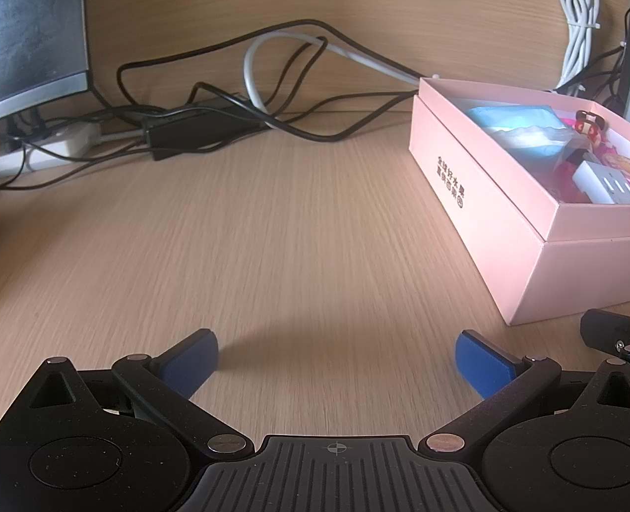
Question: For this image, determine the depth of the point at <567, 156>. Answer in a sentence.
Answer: I'd say 179 mm.

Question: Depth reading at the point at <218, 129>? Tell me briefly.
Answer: Estimated at 323 mm.

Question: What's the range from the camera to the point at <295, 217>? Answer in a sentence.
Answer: I'd estimate 234 mm.

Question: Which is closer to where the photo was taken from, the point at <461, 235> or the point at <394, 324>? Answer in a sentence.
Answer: It looks like the point at <394, 324> is nearer.

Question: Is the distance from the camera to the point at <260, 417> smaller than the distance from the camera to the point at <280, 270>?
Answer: yes

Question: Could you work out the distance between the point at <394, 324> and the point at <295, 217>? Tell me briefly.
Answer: Around 101 mm.

